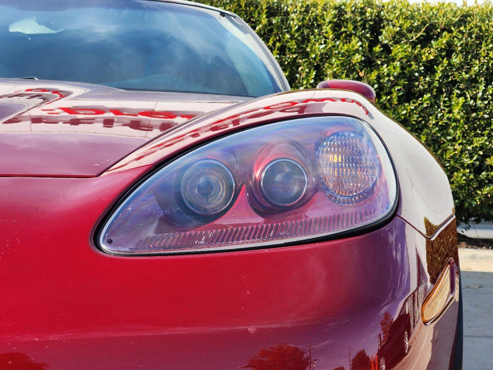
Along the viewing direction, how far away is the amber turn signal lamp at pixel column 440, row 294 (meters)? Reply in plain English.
About 1.186 m.
